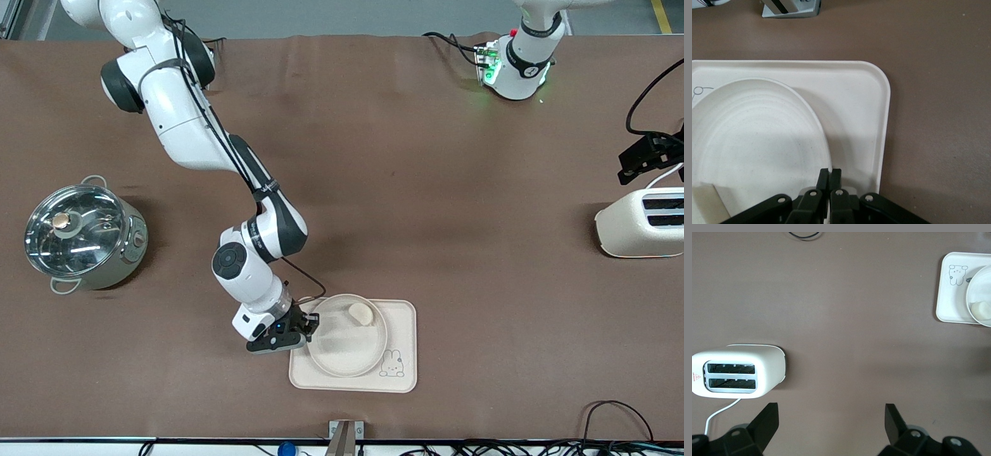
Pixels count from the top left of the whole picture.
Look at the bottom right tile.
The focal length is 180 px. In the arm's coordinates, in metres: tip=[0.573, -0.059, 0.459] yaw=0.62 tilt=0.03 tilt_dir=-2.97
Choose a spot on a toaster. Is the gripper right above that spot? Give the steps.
Toaster: pixel (735, 371)
Going straight down, the gripper lands at: (843, 353)
Offset right in the image ≈ -0.300 m
Offset up in the image ≈ -0.031 m
Image right, in the arm's axes = (cos(yaw), sin(yaw)) = (cos(0.62), sin(0.62)) = (0.814, 0.581)
Image up, in the arm's axes = (-sin(yaw), cos(yaw)) = (-0.581, 0.814)
Move = offset right × image right + offset up × image up = -0.300 × (0.814, 0.581) + (-0.031) × (-0.581, 0.814) = (-0.226, -0.200) m
Target = tip + move = (0.573, -0.059) + (-0.226, -0.200) = (0.347, -0.259) m
Distance to move = √((-0.226)² + (-0.200)²) = 0.302 m
Lined up (within 0.02 m)? 0.302 ≥ 0.02, so no
